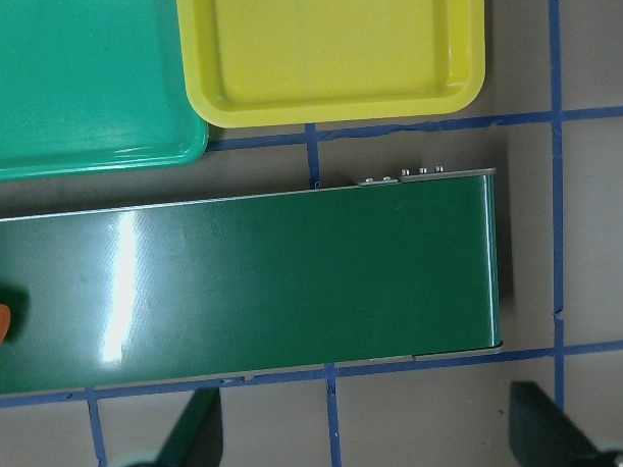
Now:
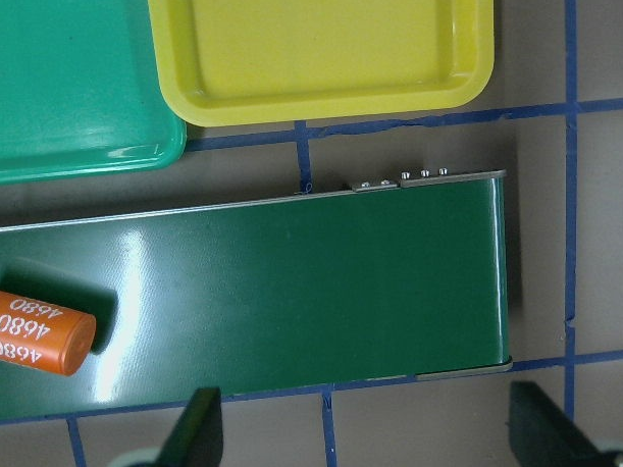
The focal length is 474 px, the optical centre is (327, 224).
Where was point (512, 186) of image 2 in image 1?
[503, 187]
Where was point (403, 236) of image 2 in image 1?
[402, 226]
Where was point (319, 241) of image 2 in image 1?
[327, 230]
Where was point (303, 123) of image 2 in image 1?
[313, 126]
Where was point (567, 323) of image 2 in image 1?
[556, 316]
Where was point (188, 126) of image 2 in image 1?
[210, 128]
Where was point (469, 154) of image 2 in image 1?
[464, 157]
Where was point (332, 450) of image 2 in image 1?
[336, 434]
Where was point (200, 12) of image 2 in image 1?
[223, 27]
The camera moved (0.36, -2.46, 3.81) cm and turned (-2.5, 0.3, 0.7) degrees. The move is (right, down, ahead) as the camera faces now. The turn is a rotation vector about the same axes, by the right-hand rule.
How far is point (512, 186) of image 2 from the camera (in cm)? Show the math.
In image 1: (503, 187)
Lens distortion: small
With the camera's turn undone = (503, 187) rotated by (2.5, -0.3, -0.7) degrees = (500, 164)
Parallax in y = 164 − 186 = -22 px
Pixels from centre = 164 − 224 = -60 px
Depth = (focal length × move down − pixels from centre × move ahead) / parallax = (474 × (-2.46) − (-60) × 3.81) / (-22) = (-1166.04 − (-228.6)) / (-22) = -937.44 / (-22) = 42.6 cm
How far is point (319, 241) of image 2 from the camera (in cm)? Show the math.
In image 1: (327, 230)
Lens distortion: small
With the camera's turn undone = (327, 230) rotated by (2.5, -0.3, -0.7) degrees = (324, 209)
Parallax in y = 209 − 241 = -32 px
Pixels from centre = 209 − 224 = -15 px
Depth = (focal length × move down − pixels from centre × move ahead) / parallax = (474 × (-2.46) − (-15) × 3.81) / (-32) = (-1166.04 − (-57.15)) / (-32) = -1108.89 / (-32) = 34.7 cm
